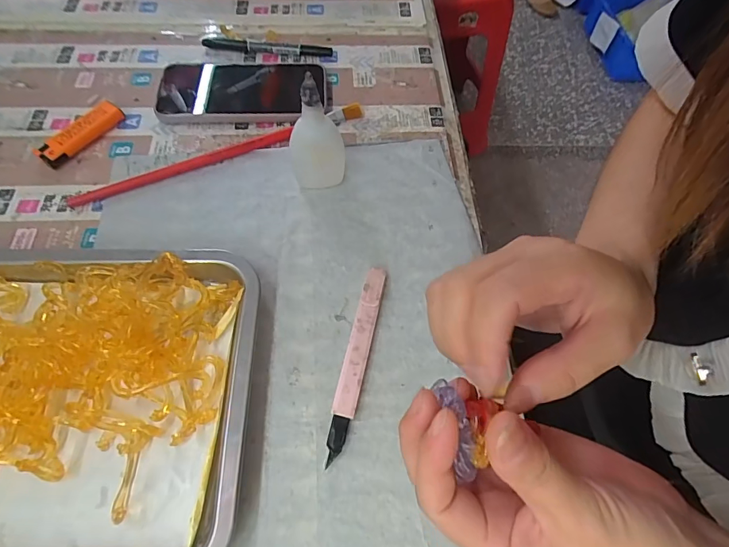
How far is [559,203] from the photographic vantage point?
4.530 feet

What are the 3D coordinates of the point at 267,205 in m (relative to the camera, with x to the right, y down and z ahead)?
(-0.083, -0.059, 0.361)

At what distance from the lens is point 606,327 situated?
0.167 meters

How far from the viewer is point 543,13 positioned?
6.738ft

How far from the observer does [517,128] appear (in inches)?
61.23

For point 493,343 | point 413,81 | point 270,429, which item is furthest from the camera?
point 413,81

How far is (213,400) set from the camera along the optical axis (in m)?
0.276

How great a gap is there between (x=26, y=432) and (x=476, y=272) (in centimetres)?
29.1

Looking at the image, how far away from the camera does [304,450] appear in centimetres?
26.7

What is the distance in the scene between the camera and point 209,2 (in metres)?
0.503

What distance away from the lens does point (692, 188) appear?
165 mm

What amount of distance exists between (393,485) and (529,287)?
169 millimetres

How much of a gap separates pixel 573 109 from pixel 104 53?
1651 millimetres

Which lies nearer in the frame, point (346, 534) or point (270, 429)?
point (346, 534)

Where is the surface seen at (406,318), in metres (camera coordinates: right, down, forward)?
(0.031, 0.034, 0.312)

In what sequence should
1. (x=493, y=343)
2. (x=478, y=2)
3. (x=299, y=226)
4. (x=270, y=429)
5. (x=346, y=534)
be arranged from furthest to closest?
(x=478, y=2) > (x=299, y=226) > (x=270, y=429) > (x=346, y=534) > (x=493, y=343)

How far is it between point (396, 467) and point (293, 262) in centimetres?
16.6

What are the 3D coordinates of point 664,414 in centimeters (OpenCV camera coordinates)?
(16.7, 7.8, 23.3)

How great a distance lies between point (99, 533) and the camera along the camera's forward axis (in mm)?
241

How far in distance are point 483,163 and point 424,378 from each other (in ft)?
4.270

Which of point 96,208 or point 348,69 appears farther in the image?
point 348,69

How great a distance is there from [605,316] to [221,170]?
1.076ft

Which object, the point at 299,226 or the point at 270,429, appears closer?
the point at 270,429
